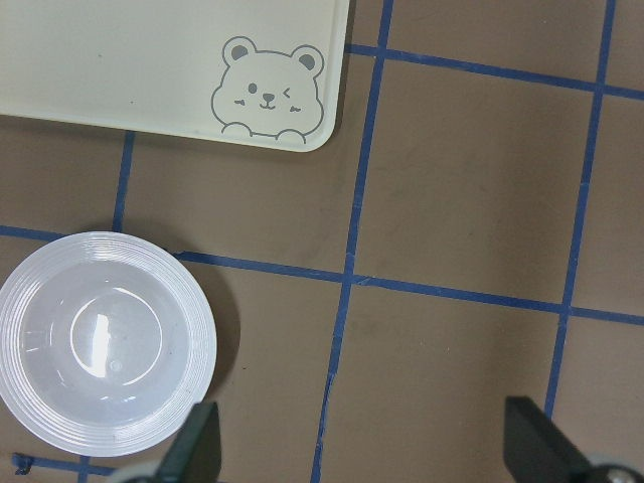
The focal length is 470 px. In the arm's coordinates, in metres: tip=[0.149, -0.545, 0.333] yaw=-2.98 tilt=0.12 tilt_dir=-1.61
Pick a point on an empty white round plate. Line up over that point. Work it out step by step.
Empty white round plate: pixel (20, 343)
Spot straight below the gripper: (329, 305)
Error right in the picture ≈ -0.310 m
Error up in the picture ≈ -0.032 m
Picture right, in the arm's axes = (cos(yaw), sin(yaw)) = (cos(-2.98), sin(-2.98)) = (-0.987, -0.161)
Picture up, in the arm's axes = (-sin(yaw), cos(yaw)) = (0.161, -0.987)
Move = error right × picture right + error up × picture up = -0.310 × (-0.987, -0.161) + (-0.032) × (0.161, -0.987) = (0.301, 0.081) m
New position = tip + move = (0.149, -0.545) + (0.301, 0.081) = (0.450, -0.464) m
Length of the move = √(0.301² + 0.081²) = 0.312 m
Already lined up (within 0.02 m)? 0.312 ≥ 0.02, so no
